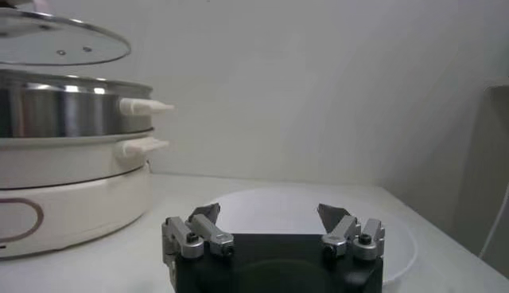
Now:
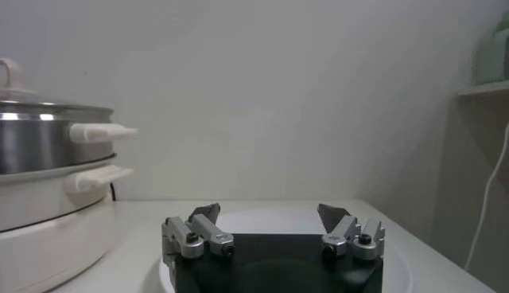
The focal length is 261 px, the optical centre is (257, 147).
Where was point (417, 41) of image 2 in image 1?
[453, 29]
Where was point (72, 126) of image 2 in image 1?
[122, 100]
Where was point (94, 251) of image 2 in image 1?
[133, 211]
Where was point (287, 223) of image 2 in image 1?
[305, 202]
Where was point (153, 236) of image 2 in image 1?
[182, 205]
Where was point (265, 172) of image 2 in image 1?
[287, 154]
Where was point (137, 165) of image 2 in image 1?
[168, 141]
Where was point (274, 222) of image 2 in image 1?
[293, 200]
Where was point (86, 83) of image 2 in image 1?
[124, 63]
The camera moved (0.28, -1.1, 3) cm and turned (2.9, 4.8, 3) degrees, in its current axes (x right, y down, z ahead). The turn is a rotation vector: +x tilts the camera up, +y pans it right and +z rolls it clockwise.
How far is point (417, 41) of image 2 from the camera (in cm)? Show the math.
In image 1: (453, 29)
Lens distortion: small
With the camera's turn undone = (453, 29) rotated by (-2.9, -4.8, -3) degrees = (412, 42)
Parallax in x = 412 - 417 = -5 px, too small to triangulate
Depth by eye ~ 66.1 cm
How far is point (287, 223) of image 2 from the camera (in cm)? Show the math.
In image 1: (305, 202)
Lens distortion: small
With the camera's turn undone = (305, 202) rotated by (-2.9, -4.8, -3) degrees = (286, 213)
Parallax in y = 213 - 223 = -10 px
Pixels from centre = 213 - 147 = 66 px
Depth = (focal length * move down - pixels from centre * move ahead) / parallax = (261 * (-1.1) - 66 * 3) / (-10) = (-287.1 - 198) / (-10) = -485.1 / (-10) = 48.5 cm
